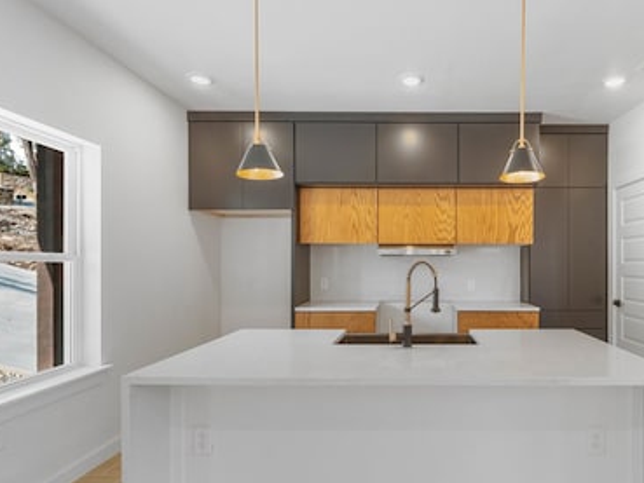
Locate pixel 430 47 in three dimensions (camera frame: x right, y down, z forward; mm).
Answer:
(660, -1158, 2940)

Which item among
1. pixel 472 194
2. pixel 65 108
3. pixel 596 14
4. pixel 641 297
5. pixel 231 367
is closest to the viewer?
pixel 231 367

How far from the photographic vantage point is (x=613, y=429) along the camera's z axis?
1.88 m

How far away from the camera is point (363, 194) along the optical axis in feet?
14.7

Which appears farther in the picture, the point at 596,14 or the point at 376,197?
the point at 376,197

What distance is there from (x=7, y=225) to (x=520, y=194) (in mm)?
3664

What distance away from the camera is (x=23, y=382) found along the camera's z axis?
9.60ft

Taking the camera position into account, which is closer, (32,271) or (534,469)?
(534,469)

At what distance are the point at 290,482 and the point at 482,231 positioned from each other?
9.58ft

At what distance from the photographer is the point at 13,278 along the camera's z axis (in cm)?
293

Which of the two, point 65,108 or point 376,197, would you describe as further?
point 376,197

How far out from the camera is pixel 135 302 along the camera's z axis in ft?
12.2

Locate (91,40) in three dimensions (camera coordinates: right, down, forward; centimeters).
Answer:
(-131, -118, 324)

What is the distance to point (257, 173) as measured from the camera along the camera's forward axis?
8.10 feet

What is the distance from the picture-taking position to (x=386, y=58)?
3.14 m

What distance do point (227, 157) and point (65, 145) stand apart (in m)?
1.46

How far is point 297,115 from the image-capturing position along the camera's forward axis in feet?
14.6

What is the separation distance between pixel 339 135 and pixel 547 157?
1906 millimetres

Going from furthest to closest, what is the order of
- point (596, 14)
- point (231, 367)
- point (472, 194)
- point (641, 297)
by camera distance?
1. point (472, 194)
2. point (641, 297)
3. point (596, 14)
4. point (231, 367)

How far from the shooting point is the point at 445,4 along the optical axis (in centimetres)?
242

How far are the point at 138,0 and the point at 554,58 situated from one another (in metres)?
2.35

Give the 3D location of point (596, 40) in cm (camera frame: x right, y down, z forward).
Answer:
(159, -117, 269)

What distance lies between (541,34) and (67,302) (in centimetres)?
320
